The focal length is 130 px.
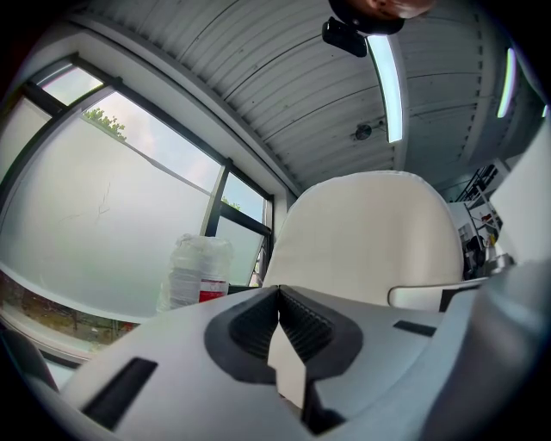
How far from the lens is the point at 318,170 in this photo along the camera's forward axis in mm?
2082

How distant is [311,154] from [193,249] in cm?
197.1

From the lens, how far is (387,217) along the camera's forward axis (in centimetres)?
14.0

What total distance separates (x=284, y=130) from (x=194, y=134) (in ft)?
3.638

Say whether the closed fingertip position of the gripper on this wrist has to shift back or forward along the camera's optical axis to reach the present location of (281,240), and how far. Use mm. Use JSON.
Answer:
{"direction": "forward", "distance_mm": 103}

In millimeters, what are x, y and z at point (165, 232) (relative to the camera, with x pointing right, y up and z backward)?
(-865, -94, -837)

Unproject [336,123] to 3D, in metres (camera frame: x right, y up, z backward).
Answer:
(0.763, 1.241, -1.340)

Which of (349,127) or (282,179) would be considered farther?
(282,179)

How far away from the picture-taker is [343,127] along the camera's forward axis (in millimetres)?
1375

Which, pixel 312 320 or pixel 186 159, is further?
pixel 186 159

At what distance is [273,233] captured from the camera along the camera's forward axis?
1.866m

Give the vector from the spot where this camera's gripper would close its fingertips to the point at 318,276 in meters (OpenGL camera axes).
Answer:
(0.052, -0.024, -0.060)

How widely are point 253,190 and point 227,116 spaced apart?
3.595ft

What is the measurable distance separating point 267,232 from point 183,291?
1.471 meters

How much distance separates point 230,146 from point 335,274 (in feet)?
5.526

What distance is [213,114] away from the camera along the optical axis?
107.6cm

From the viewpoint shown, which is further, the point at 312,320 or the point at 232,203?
the point at 232,203

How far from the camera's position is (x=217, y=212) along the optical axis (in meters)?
1.198

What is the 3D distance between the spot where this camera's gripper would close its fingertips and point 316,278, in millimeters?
82

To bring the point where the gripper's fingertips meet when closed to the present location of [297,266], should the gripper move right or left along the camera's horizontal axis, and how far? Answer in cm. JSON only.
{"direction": "right", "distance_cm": 2.4}

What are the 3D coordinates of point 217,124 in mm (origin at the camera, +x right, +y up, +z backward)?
(-623, 1024, -1122)

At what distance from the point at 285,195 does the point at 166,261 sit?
174.6 cm

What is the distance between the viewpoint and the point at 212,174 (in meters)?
1.364

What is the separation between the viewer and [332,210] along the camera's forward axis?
18.1 centimetres

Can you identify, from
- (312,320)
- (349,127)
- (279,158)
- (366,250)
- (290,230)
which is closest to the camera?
(312,320)

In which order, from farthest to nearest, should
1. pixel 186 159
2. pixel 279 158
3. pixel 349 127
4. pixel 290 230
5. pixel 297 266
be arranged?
pixel 279 158 > pixel 349 127 > pixel 186 159 > pixel 290 230 > pixel 297 266

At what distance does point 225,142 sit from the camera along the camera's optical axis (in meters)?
1.330
